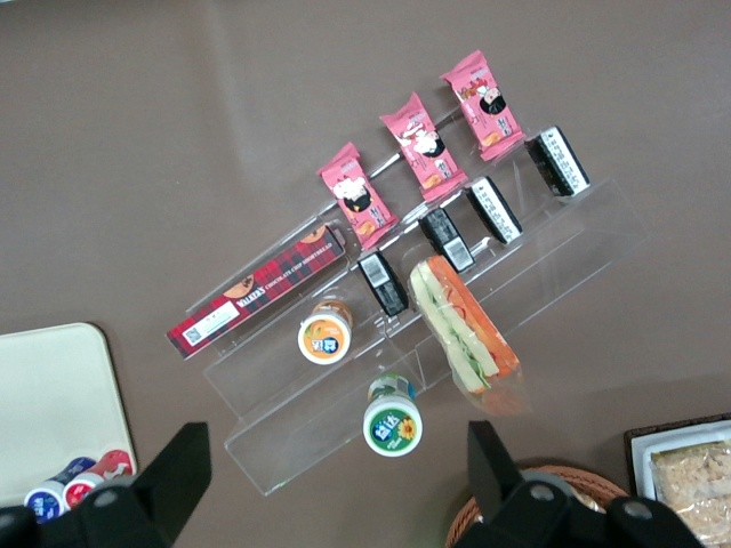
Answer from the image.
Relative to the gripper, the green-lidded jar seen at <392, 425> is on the right.
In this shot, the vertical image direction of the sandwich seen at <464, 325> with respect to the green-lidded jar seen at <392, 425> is up.
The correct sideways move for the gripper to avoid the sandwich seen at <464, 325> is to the left.
